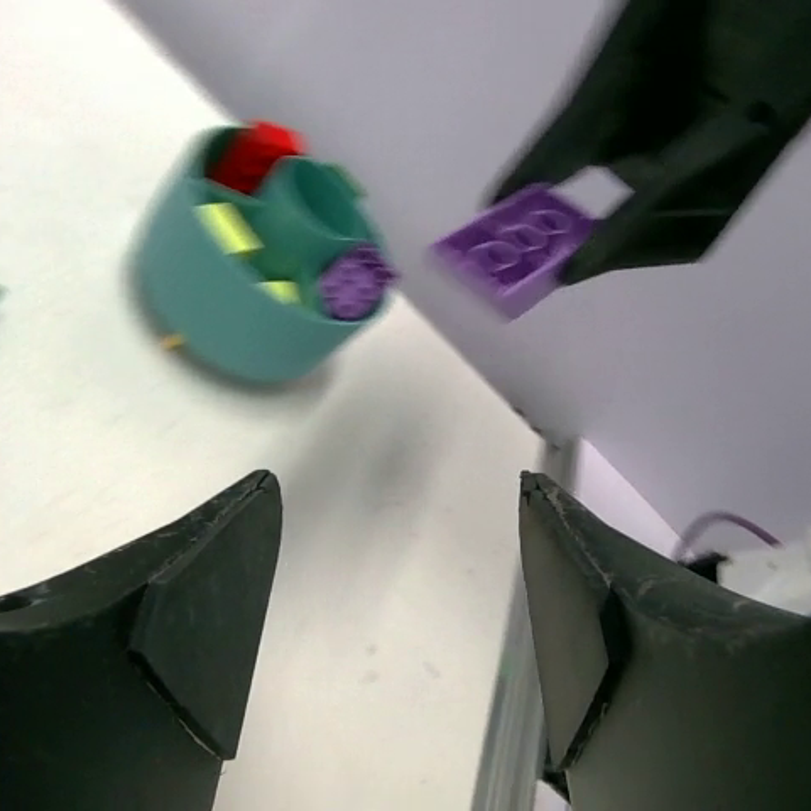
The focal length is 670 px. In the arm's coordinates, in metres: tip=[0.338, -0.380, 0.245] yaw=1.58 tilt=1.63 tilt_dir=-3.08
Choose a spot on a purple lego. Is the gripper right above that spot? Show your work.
Purple lego: at (507, 254)
Where the gripper would land: (38, 732)
Error right in the image ≈ 0.032 m
Error up in the image ≈ 0.108 m
Image right, in the arm's axes = (cos(yaw), sin(yaw)) = (cos(1.58), sin(1.58)) = (-0.009, 1.000)
Image up, in the arm's axes = (-sin(yaw), cos(yaw)) = (-1.000, -0.009)
Move = error right × image right + error up × image up = 0.032 × (-0.009, 1.000) + 0.108 × (-1.000, -0.009) = (-0.108, 0.031) m
Goal = tip + move = (0.338, -0.380) + (-0.108, 0.031) = (0.230, -0.349) m
Length of the move = √((-0.108)² + 0.031²) = 0.112 m
Lined up (within 0.02 m)? 0.112 ≥ 0.02, so no
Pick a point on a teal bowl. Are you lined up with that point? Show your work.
Teal bowl: at (200, 291)
Where the gripper would land: (38, 732)
Error right in the image ≈ -0.020 m, ignoring height (the point only appears right of the landing spot because of the viewpoint)
Error up in the image ≈ 0.214 m
Image right, in the arm's axes = (cos(yaw), sin(yaw)) = (cos(1.58), sin(1.58)) = (-0.009, 1.000)
Image up, in the arm's axes = (-sin(yaw), cos(yaw)) = (-1.000, -0.009)
Move = error right × image right + error up × image up = -0.020 × (-0.009, 1.000) + 0.214 × (-1.000, -0.009) = (-0.214, -0.022) m
Goal = tip + move = (0.338, -0.380) + (-0.214, -0.022) = (0.124, -0.402) m
Length of the move = √((-0.214)² + (-0.022)²) = 0.215 m
Lined up (within 0.02 m)? 0.215 ≥ 0.02, so no
